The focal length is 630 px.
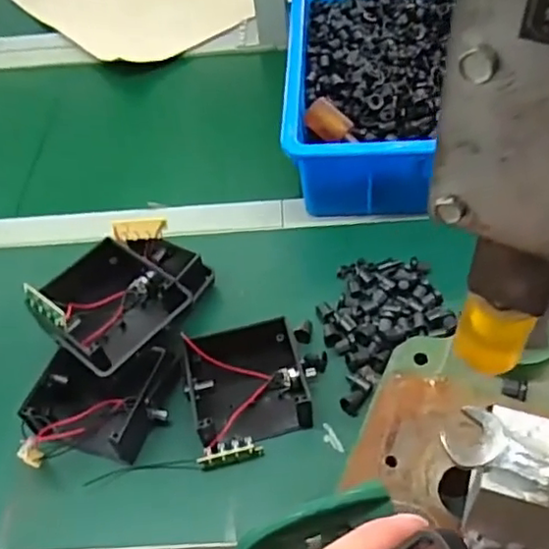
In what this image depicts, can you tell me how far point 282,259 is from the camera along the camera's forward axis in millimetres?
600

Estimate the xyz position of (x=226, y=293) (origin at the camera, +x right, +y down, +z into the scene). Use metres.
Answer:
(-0.043, 0.017, 0.570)

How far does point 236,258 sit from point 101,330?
15.3 centimetres

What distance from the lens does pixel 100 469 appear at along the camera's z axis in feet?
1.558

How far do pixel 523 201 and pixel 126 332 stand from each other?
37.0cm

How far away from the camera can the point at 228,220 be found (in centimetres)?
62.8

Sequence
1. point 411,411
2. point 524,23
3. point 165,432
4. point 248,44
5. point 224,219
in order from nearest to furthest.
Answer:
1. point 524,23
2. point 411,411
3. point 165,432
4. point 224,219
5. point 248,44

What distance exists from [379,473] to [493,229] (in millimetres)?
244

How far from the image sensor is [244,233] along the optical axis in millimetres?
622

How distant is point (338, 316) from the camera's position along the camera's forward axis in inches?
21.04

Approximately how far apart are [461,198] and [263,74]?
0.704 m

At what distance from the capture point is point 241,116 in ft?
2.897

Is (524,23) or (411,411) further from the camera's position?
(411,411)

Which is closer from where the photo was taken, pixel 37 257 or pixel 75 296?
pixel 75 296

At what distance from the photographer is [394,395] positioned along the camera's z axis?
17.57 inches

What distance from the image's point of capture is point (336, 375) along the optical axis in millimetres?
507

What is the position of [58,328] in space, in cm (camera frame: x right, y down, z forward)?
(-15.6, 3.9, 46.4)

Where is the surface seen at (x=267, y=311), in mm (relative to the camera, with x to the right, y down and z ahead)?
(-6, 32, 549)

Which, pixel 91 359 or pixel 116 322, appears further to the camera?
pixel 116 322

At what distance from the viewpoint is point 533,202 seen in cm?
20.1

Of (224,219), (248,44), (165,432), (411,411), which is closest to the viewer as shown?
(411,411)

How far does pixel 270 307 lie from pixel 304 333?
0.044m

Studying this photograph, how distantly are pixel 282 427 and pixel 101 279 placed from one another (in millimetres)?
190
